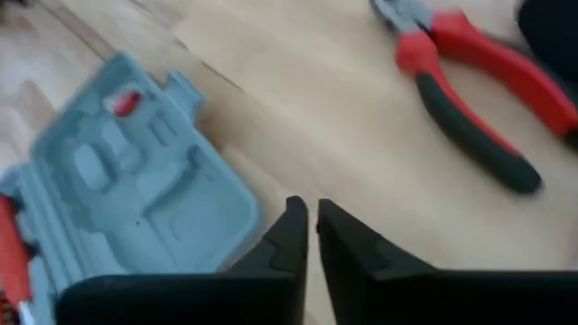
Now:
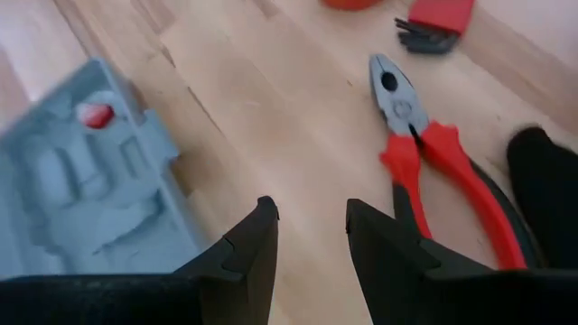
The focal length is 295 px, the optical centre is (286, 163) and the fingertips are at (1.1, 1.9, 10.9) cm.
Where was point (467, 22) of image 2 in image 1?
out of view
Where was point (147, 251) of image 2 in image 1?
[188, 207]
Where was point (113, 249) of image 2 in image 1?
[154, 215]
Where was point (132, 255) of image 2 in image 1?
[173, 215]
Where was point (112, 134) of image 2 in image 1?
[139, 115]
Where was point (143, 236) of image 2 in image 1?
[181, 195]
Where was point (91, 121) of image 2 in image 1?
[120, 108]
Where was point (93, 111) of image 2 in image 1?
[121, 99]
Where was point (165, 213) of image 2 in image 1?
[200, 169]
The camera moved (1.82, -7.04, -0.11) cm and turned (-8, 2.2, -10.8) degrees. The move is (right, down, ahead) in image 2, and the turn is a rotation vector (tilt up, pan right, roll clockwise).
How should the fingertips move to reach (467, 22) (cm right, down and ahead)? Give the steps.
Match in image 1: out of view, so can't triangulate
Depth ≈ 18.0 cm
Right of the camera ≈ 11.2 cm
Down from the camera ≈ -8.7 cm
From the fingertips = (right, down, depth) - fingertips = (11.2, -8.7, 18.0) - (1.1, 1.9, 10.9) = (10.1, -10.6, 7.1) cm
Between the fingers? no
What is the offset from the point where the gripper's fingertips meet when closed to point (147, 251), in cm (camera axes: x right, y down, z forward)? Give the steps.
Match in image 1: (188, 207)
Lens distortion: small
Corrected for the turn = (188, 207) rotated by (8, -2.2, 10.8) degrees = (173, 146)
Parallax in y = 146 - 251 = -105 px
Pixels from centre = 146 - 163 = -17 px
Depth = (focal length · move down - pixels from centre · move ahead) / parallax = (295 · (-7.04) - (-17) · (-0.11)) / (-105) = (-2076.8 - 1.87) / (-105) = -2078.67 / (-105) = 19.8 cm
Right of the camera = (x - centre x) · depth / focal length = (147 - 286) · 19.8 / 295 = -9.3 cm
Down from the camera = (y - centre y) · depth / focal length = (251 - 163) · 19.8 / 295 = 5.9 cm
From the fingertips = (right, down, depth) - fingertips = (-9.3, 5.9, 19.8) - (1.1, 1.9, 10.9) = (-10.4, 4.0, 8.9) cm
Between the fingers? no
